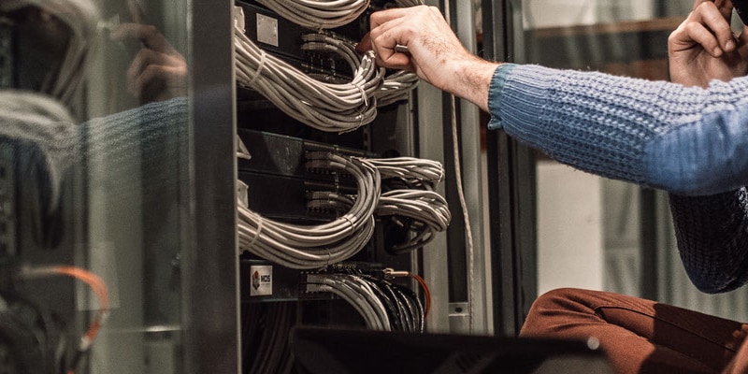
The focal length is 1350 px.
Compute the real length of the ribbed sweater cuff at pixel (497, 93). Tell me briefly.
About 0.08 m, I think.

